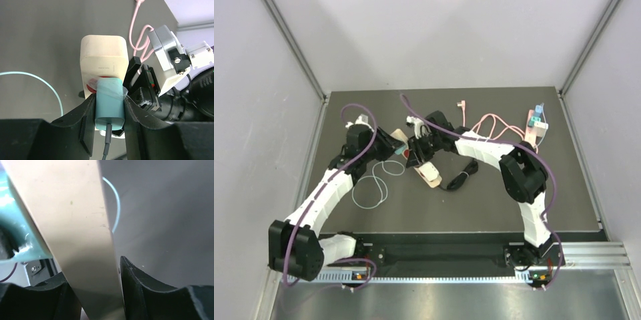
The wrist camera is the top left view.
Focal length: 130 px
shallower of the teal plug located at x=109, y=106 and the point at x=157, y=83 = teal plug located at x=109, y=106
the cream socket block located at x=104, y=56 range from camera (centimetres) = 11.5
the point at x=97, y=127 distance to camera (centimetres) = 13.0
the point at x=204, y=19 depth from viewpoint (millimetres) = 705
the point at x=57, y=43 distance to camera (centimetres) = 27.5
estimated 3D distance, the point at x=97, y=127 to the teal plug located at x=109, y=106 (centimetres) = 2.7
